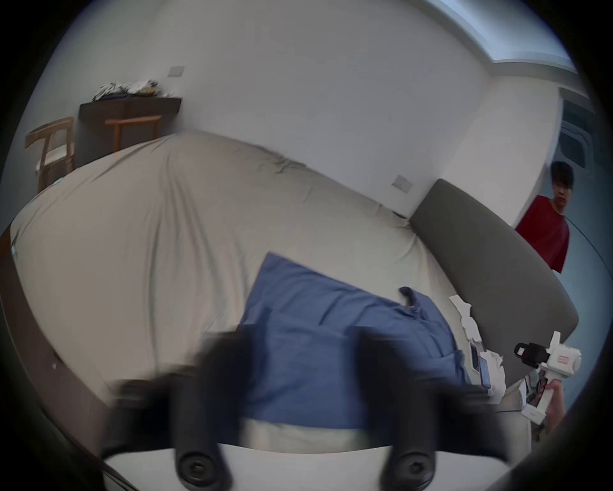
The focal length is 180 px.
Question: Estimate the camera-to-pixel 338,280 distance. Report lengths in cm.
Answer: 47.3

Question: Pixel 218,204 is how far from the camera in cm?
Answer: 50.2

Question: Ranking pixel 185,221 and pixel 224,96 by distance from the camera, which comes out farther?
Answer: pixel 224,96

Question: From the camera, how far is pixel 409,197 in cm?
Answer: 138.4

